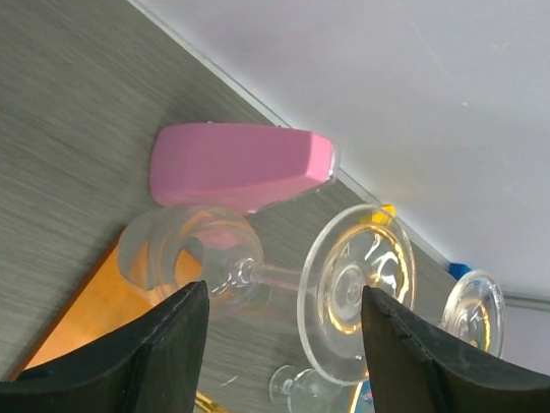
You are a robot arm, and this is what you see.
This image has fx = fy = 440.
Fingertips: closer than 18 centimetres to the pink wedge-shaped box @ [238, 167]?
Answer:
no
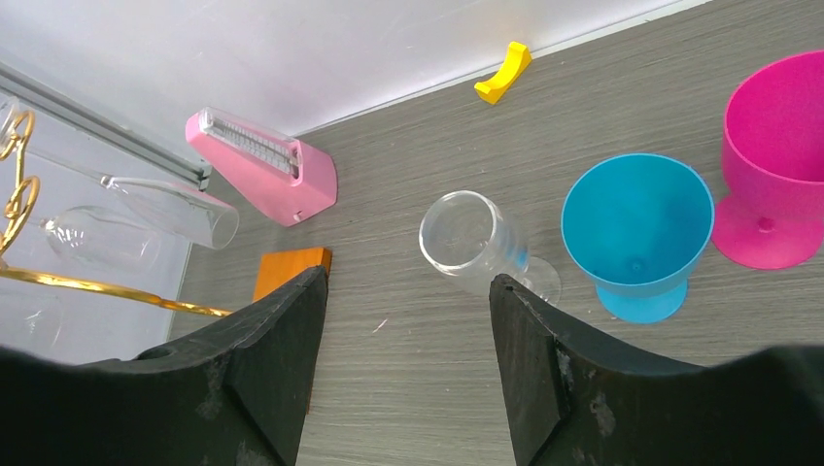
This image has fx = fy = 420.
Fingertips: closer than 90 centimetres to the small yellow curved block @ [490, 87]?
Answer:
yes
